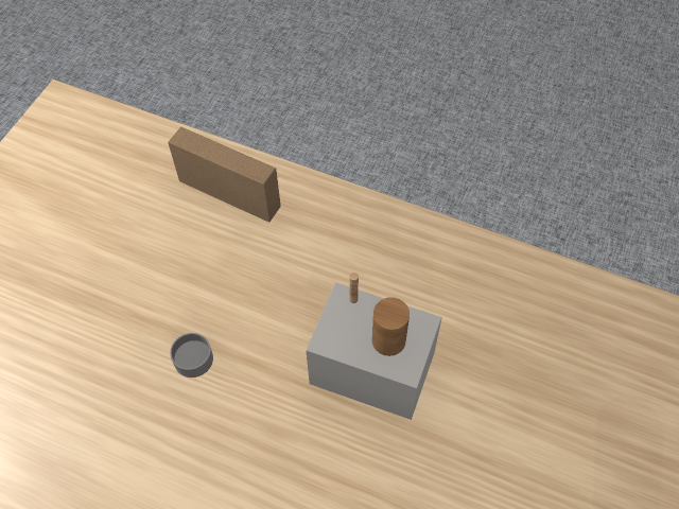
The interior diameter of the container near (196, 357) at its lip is 1.4 inches.
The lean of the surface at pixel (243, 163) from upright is 90°.
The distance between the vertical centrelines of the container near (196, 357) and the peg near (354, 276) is 6.3 inches.
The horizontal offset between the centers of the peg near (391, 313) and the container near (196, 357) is 7.5 inches.
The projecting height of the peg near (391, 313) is 2.1 inches.
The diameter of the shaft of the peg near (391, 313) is 1.2 inches.
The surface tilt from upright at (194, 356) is 90°.
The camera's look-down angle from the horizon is 58°.
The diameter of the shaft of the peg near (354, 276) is 0.3 inches.
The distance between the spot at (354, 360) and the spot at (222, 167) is 10.3 inches.
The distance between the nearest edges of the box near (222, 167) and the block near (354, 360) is 5.6 inches.
